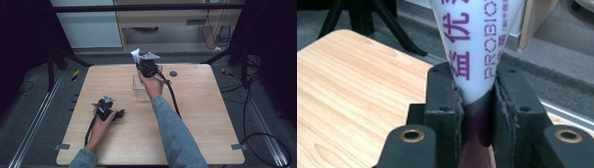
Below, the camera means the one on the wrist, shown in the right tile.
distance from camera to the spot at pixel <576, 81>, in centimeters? About 127.9 centimeters.
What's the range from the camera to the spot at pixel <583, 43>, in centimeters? 146.6 centimeters.
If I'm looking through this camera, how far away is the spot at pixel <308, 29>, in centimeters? I'd say 159.0 centimeters.
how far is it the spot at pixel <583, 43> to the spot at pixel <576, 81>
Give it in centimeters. About 28.9 centimeters.
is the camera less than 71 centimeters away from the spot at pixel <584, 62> No
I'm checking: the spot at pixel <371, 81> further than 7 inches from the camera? Yes
